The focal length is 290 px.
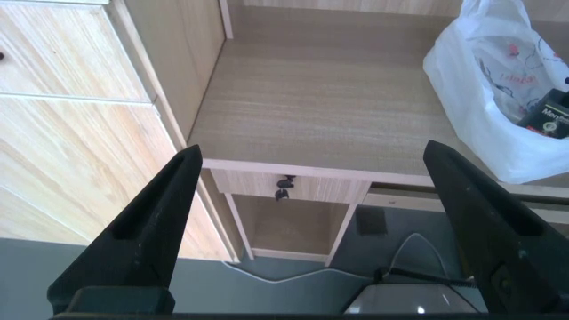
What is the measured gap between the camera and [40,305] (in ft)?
3.26

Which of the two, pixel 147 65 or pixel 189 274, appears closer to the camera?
pixel 147 65

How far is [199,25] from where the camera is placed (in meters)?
0.49

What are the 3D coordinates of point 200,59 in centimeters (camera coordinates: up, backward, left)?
(18.8, -51.3, 14.3)

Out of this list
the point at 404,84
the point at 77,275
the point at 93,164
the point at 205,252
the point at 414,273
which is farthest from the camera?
the point at 414,273

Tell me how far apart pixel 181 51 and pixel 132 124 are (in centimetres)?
12.8

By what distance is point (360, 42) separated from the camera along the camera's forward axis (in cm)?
64.0

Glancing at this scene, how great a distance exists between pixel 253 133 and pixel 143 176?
22.4cm

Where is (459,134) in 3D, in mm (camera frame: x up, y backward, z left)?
(53, -475, -284)

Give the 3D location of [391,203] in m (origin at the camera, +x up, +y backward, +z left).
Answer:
(-0.069, -0.566, -0.208)

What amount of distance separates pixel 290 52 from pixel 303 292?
0.77m

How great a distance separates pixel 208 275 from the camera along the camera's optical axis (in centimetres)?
104.0

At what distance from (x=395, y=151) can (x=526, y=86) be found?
28.7 centimetres

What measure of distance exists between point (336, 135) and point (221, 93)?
0.22m

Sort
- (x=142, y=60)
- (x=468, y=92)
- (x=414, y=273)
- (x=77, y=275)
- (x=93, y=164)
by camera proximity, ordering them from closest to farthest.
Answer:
(x=77, y=275)
(x=142, y=60)
(x=468, y=92)
(x=93, y=164)
(x=414, y=273)

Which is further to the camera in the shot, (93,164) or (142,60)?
(93,164)

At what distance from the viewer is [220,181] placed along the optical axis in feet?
1.81

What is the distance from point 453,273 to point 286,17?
99.6 cm

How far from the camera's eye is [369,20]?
69.1cm

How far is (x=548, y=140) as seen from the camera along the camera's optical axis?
14.02 inches

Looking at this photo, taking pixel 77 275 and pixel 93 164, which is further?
pixel 93 164

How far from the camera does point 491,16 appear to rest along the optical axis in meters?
0.55

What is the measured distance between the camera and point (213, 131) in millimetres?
498
